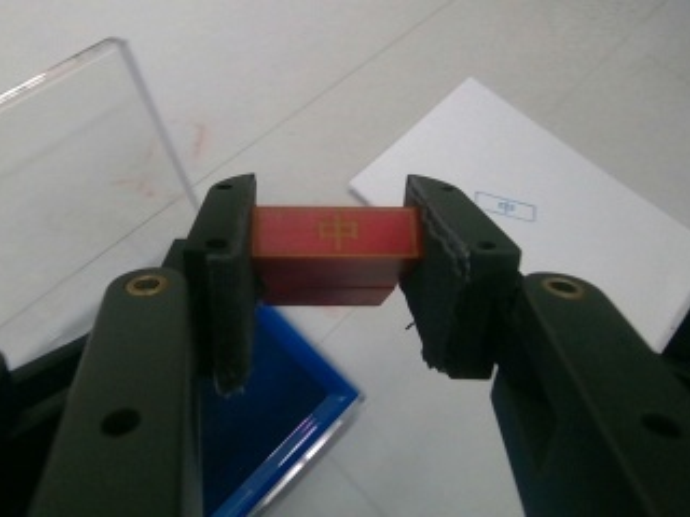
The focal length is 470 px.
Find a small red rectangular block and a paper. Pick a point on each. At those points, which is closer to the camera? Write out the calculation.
Small red rectangular block: pixel (333, 253), depth ≈ 9.8 cm
Paper: pixel (591, 231), depth ≈ 22.6 cm
Compare the depths: 9.8 < 22.6
Closer to the camera: small red rectangular block
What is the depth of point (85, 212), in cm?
20.6
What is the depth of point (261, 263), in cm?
9.9
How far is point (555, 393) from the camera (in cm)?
6.3
